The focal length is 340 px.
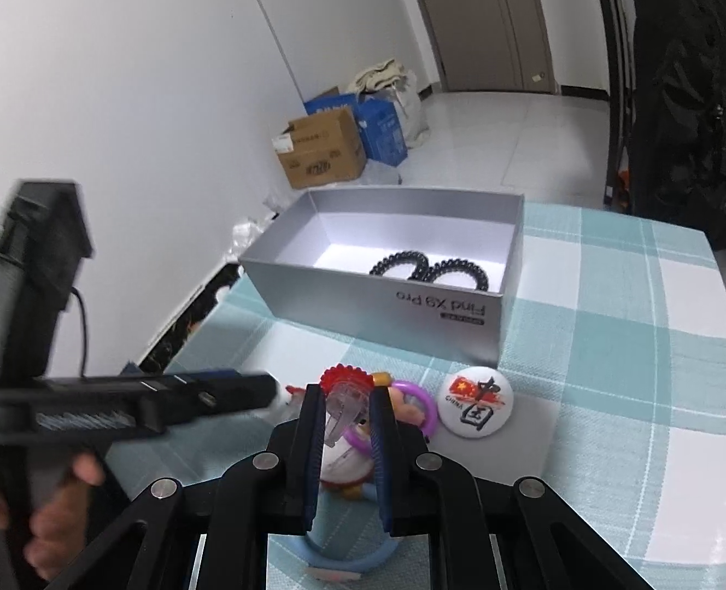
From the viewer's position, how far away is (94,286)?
712 millimetres

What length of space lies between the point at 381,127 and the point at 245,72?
564 mm

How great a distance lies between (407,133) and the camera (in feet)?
4.62

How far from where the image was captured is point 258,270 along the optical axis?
0.23 metres

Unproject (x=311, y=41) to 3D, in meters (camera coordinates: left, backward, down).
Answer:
(0.210, -1.156, -1.113)

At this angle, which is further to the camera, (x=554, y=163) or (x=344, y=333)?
(x=554, y=163)

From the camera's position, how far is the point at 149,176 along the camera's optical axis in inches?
31.06

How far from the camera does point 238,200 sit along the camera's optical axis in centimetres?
107.5

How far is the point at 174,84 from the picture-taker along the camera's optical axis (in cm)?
75.7

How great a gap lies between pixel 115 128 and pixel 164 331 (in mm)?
638

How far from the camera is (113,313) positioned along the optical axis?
0.78 metres

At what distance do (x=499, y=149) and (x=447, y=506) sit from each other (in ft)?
4.98

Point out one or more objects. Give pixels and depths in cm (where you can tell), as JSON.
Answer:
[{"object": "counter", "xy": [613, 311], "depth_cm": 18.2}, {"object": "blue ring", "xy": [318, 552]}, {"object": "purple ring", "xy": [416, 399]}, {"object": "white China badge", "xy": [475, 399], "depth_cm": 17.0}, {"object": "open grey box", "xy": [394, 306], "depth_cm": 18.5}]

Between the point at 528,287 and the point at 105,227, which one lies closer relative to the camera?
the point at 528,287

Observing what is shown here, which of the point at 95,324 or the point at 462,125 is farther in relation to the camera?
the point at 462,125

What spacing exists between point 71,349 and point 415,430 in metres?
1.01

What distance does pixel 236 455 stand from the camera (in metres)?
0.19

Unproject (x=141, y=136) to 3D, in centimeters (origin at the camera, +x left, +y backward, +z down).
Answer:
(62.2, -73.3, -46.1)
